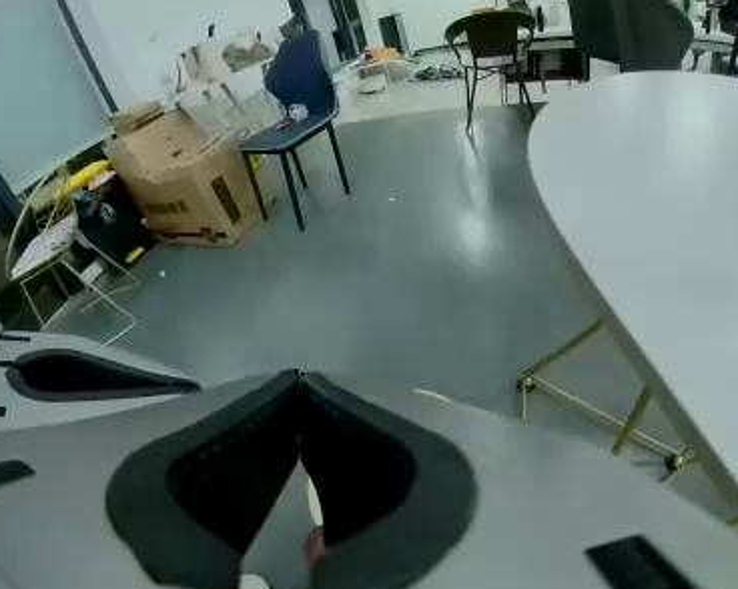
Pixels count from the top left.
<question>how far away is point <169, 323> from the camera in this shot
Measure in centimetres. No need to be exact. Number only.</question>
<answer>122</answer>
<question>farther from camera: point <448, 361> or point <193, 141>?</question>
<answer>point <193, 141></answer>
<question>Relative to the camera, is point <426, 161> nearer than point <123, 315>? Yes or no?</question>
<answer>No</answer>
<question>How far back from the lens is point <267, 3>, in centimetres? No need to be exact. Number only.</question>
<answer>224</answer>
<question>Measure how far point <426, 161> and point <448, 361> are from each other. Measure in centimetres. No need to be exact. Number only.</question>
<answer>128</answer>
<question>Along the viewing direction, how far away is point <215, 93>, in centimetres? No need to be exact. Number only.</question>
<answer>141</answer>
